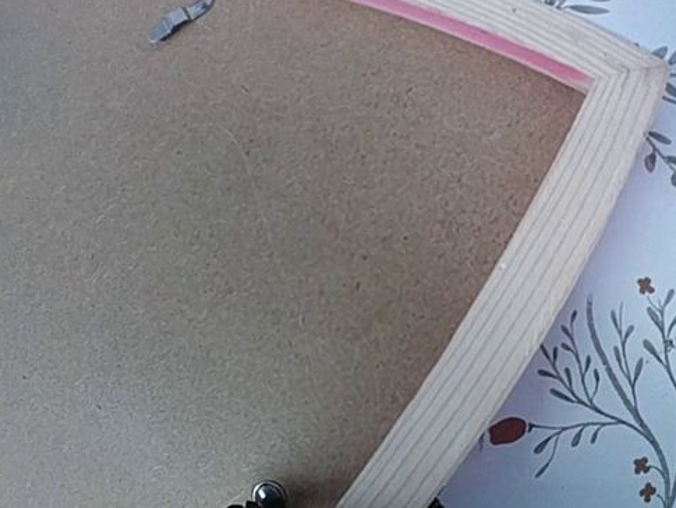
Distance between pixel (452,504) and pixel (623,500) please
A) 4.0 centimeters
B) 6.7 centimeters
A
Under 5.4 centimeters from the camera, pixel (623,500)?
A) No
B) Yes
A
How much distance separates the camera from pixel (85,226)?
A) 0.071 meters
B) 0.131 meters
B
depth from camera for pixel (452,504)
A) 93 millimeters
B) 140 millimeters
A
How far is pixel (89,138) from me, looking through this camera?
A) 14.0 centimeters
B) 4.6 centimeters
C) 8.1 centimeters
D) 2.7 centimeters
A
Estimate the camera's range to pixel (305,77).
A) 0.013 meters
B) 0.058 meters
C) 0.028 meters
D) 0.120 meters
D
